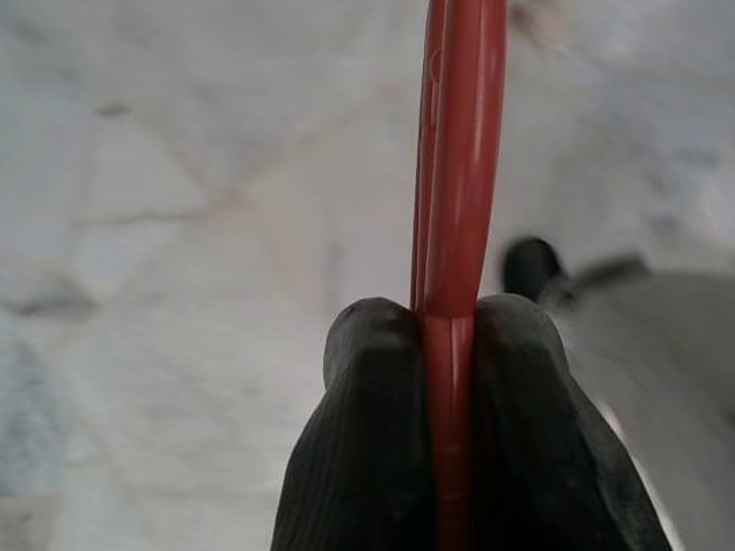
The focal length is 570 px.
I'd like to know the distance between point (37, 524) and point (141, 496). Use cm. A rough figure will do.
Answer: About 14 cm.
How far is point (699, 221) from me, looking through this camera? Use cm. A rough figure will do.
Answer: About 59 cm.
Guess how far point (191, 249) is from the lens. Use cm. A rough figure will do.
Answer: About 66 cm.
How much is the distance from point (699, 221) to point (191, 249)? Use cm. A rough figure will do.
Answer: About 56 cm.
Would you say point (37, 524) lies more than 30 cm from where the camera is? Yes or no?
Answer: Yes.
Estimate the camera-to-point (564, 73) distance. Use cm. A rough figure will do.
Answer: About 59 cm.
